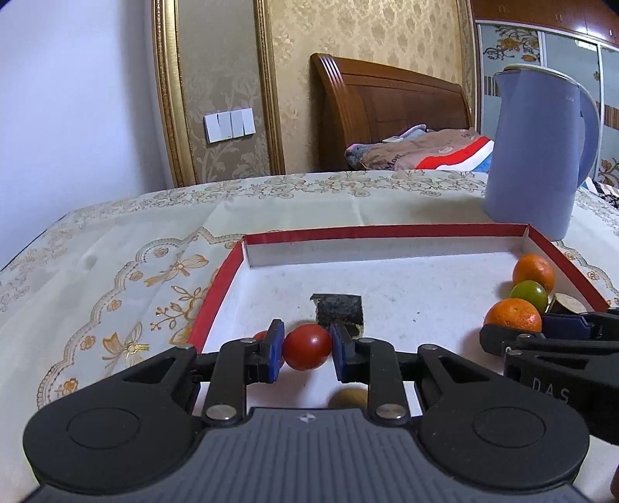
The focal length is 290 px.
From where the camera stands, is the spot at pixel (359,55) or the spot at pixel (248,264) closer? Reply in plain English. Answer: The spot at pixel (359,55) and the spot at pixel (248,264) differ in depth, and the closer of them is the spot at pixel (248,264).
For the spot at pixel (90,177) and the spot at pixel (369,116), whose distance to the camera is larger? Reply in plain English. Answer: Ranking the spot at pixel (90,177) and the spot at pixel (369,116) by depth, the farther comes out as the spot at pixel (369,116).
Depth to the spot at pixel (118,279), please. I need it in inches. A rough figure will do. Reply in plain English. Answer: The camera sees the spot at pixel (118,279) at a depth of 11 inches.
